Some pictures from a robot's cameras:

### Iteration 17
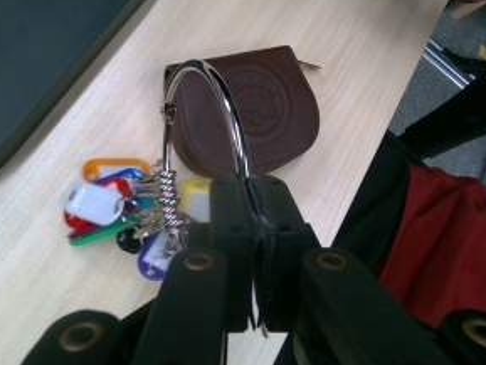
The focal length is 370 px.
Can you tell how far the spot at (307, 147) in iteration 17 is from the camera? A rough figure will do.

approx. 27 centimeters

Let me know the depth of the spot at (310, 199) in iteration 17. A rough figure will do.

approx. 29 centimeters


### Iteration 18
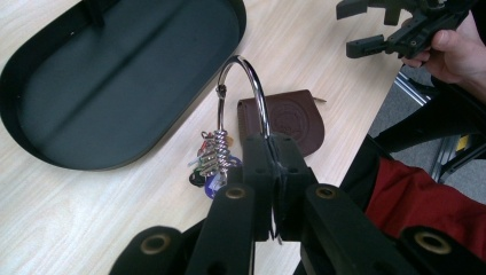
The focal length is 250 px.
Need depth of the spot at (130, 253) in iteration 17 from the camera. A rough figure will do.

approx. 23 centimeters


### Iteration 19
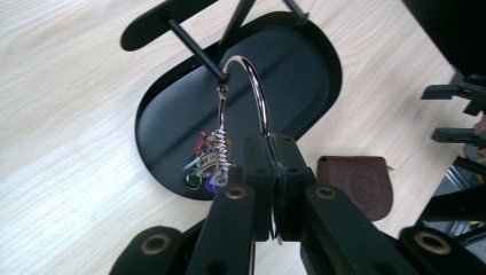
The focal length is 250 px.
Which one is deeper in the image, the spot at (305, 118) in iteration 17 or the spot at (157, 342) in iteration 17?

the spot at (305, 118) in iteration 17

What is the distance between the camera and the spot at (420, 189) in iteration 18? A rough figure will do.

approx. 39 centimeters

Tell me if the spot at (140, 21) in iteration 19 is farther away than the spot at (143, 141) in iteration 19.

no

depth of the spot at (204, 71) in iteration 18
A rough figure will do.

approx. 32 centimeters

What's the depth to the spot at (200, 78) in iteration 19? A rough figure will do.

approx. 31 centimeters

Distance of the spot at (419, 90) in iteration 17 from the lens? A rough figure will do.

approx. 130 centimeters

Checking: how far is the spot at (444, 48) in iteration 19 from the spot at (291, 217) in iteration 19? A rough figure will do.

approx. 62 centimeters

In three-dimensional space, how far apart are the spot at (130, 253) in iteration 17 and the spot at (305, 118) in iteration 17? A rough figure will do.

approx. 15 centimeters

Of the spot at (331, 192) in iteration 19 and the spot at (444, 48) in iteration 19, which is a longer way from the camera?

the spot at (444, 48) in iteration 19

